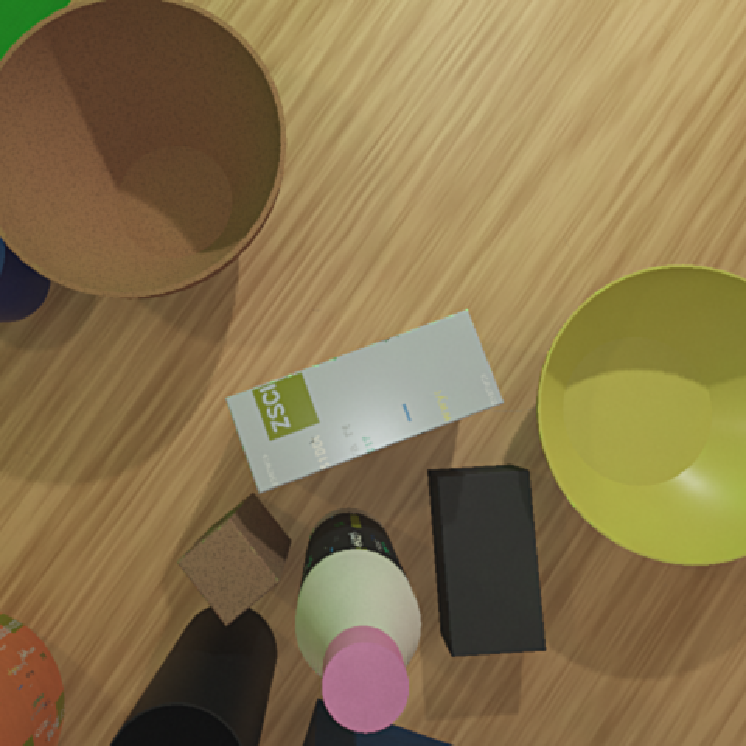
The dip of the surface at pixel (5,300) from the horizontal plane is 85 degrees.
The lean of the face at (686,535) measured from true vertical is 35 degrees.
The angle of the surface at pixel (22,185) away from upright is 24 degrees.
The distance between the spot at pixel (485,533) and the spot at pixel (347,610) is 135 mm.
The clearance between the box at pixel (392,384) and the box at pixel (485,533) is 33 mm.
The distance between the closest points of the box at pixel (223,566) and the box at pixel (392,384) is 20 mm.
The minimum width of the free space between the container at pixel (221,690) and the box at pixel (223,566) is 21 mm.
